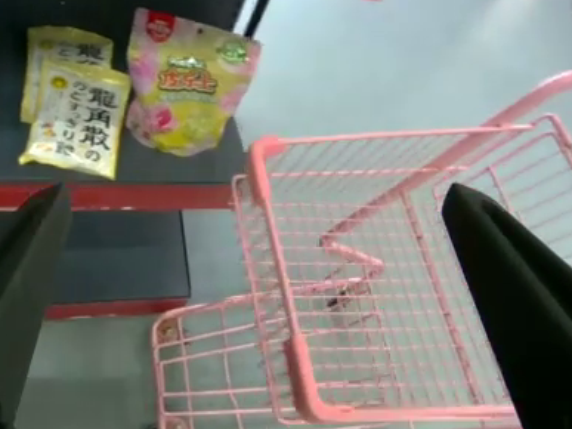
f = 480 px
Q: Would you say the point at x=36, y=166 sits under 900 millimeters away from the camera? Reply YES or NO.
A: YES.
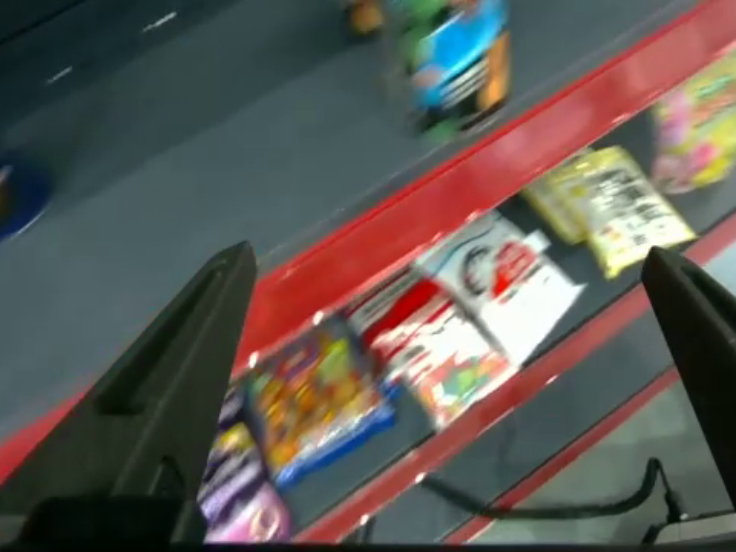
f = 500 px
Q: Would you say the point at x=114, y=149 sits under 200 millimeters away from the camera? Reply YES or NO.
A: NO.
